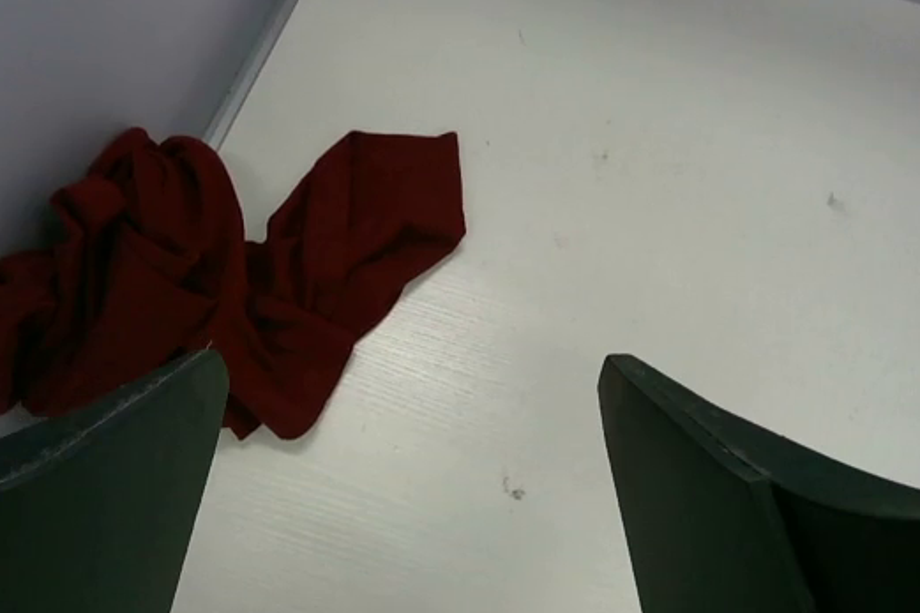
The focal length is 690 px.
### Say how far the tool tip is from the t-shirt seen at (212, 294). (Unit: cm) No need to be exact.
31 cm in a straight line.

